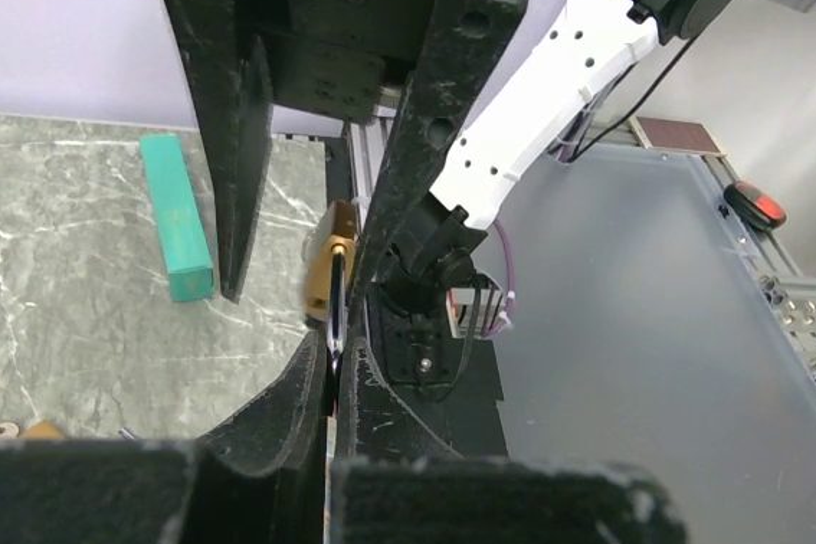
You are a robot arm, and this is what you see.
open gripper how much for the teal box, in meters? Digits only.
0.039
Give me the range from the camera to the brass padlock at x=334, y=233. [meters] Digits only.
0.173
